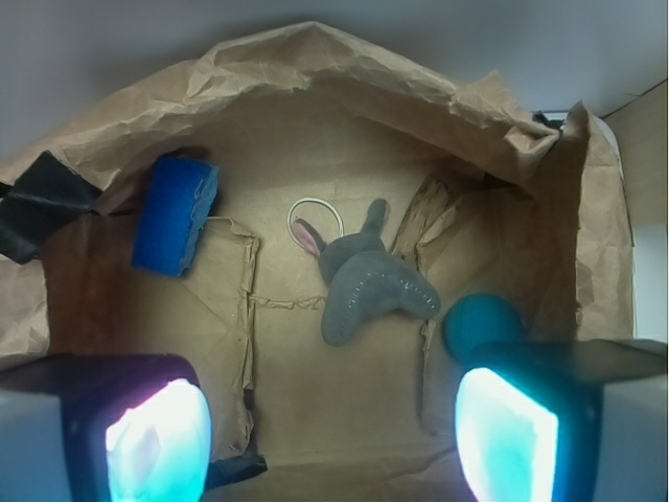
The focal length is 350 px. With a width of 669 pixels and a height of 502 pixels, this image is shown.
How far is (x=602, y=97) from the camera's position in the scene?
186 millimetres

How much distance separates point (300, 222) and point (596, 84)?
184mm

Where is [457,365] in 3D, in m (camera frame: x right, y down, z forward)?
(0.083, 0.065, 0.202)

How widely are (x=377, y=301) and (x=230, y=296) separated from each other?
9.3 centimetres

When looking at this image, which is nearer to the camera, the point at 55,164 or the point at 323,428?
the point at 55,164

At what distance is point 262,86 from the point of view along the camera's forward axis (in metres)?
0.13

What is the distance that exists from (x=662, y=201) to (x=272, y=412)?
0.26 meters

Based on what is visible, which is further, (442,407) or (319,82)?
(442,407)

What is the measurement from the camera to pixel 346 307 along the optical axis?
162 mm

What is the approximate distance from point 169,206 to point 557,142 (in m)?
0.17

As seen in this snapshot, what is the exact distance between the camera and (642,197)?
0.625 ft

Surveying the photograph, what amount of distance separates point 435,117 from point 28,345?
0.582ft

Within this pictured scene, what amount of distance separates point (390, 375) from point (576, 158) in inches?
6.02

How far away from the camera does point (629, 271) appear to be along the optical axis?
0.306 feet

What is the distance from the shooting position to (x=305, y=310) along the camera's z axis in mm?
209

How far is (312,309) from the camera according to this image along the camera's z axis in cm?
20.9

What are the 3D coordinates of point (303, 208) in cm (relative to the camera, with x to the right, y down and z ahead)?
(-0.9, -2.9, 21.0)

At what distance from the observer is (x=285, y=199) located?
21.1cm

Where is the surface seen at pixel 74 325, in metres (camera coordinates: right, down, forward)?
(-0.144, 0.041, 0.196)

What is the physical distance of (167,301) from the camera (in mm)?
210

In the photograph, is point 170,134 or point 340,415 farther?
point 340,415
